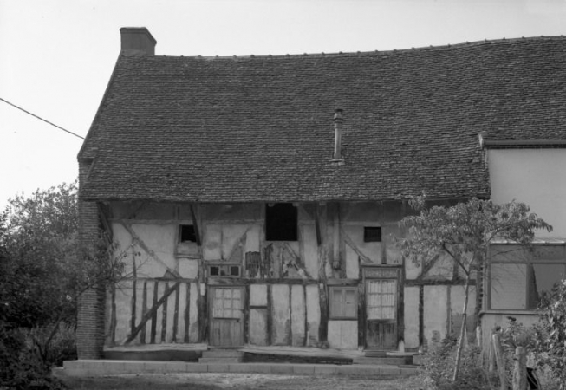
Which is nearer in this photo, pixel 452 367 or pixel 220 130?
pixel 452 367

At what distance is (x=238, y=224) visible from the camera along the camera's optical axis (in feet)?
79.8

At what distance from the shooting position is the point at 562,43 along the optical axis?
26375mm

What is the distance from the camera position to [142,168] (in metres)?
24.7

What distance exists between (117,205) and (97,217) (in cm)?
57

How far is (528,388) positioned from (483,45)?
14.2 meters

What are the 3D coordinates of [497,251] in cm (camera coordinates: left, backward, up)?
(-482, -2217, -128)

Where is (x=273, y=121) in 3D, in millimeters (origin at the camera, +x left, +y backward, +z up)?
(253, -26141, 1945)

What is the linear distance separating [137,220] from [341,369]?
21.5 feet

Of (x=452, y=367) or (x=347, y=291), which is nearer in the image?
(x=452, y=367)

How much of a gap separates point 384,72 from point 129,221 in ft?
27.2

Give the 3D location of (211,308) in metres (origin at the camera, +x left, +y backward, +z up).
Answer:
(1.77, -24.19, -2.78)

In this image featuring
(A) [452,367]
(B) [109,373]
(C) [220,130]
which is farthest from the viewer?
(C) [220,130]

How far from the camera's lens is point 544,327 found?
50.0 feet

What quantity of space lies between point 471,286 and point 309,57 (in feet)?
29.3

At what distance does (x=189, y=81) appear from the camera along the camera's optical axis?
91.2 ft

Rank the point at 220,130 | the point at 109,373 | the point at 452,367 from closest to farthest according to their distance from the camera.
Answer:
the point at 452,367, the point at 109,373, the point at 220,130

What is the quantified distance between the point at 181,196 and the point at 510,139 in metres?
7.95

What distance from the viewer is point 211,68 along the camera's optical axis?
28250 millimetres

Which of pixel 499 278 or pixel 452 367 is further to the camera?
pixel 499 278

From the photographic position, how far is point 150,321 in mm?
24172

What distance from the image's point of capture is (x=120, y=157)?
82.4ft

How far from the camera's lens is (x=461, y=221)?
57.5 ft
